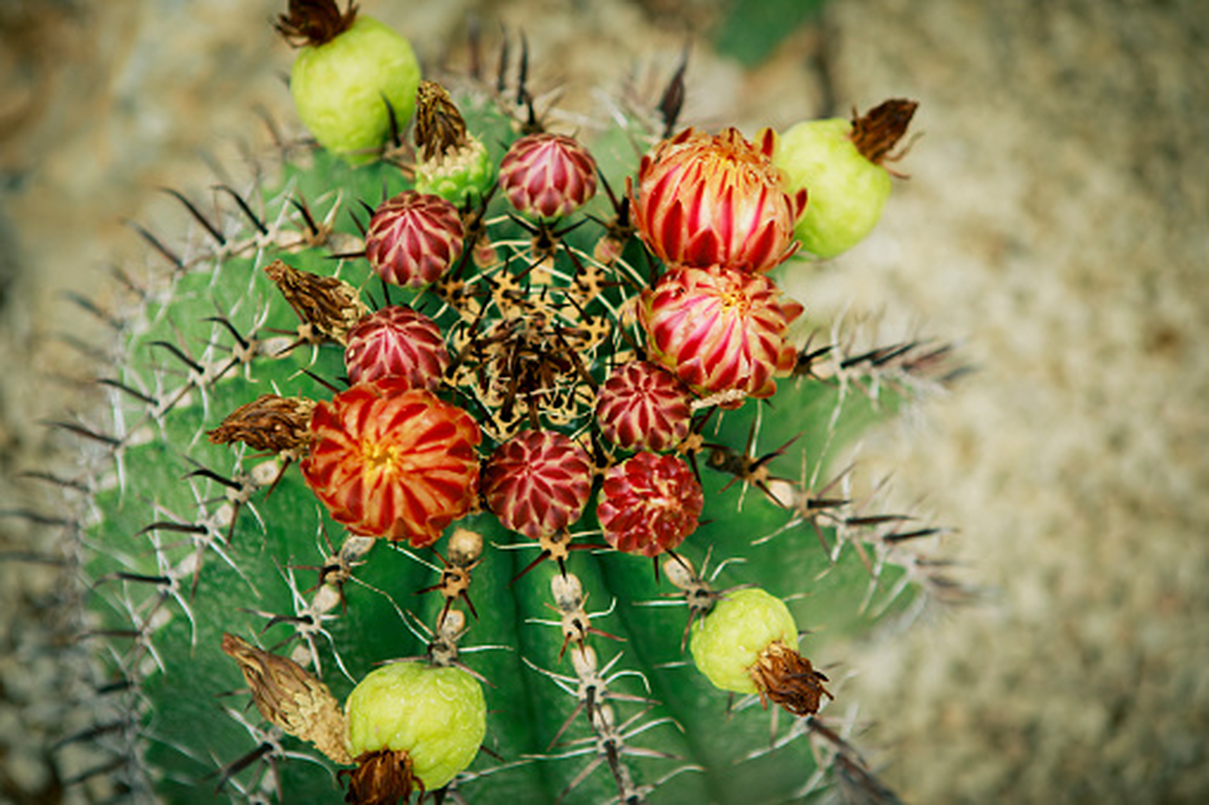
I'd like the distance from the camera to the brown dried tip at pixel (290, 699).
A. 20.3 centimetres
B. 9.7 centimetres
A
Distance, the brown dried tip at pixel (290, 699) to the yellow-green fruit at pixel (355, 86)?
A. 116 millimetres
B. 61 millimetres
A
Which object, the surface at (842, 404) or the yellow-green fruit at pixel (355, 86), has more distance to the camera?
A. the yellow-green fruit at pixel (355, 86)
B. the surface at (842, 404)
B
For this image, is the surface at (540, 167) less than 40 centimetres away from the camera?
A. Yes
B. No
A
